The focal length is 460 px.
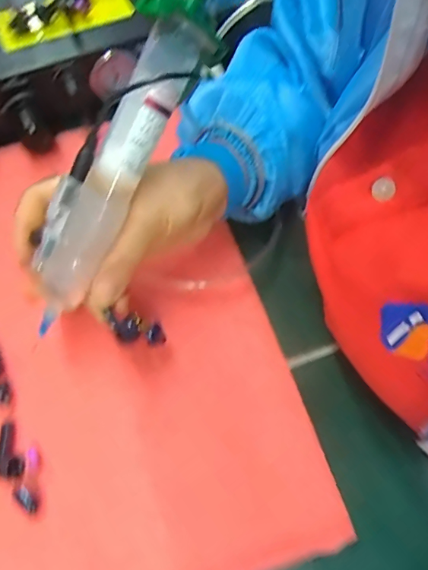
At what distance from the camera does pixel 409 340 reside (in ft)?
0.654

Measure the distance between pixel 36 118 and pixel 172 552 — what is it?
13.04 inches

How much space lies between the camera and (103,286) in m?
0.254

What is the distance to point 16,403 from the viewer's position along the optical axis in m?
0.280

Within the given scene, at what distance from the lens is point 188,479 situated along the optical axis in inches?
10.42

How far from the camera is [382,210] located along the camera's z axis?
0.783 feet

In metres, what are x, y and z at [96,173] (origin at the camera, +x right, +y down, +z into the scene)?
(-0.062, -0.059, 0.239)

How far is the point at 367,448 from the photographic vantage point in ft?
0.960

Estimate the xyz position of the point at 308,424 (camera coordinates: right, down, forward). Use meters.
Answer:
(0.057, 0.084, 0.279)

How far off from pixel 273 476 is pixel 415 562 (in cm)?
9.3

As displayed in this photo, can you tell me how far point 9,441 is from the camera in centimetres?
27.0

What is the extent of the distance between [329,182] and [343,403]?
14.3 cm

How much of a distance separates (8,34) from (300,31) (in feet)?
0.759

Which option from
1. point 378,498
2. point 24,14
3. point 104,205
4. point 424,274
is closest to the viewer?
point 424,274

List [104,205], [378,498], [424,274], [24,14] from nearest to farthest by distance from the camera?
[424,274] < [104,205] < [378,498] < [24,14]

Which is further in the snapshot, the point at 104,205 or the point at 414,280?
the point at 104,205

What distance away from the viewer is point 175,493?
0.858 ft

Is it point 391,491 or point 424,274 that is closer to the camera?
point 424,274

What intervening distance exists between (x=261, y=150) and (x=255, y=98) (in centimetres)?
4.6

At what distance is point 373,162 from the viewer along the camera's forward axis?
24.9cm

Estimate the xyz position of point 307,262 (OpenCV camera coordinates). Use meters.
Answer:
(0.073, -0.018, 0.360)

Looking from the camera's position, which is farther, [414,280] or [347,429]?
[347,429]

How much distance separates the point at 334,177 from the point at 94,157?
136 mm
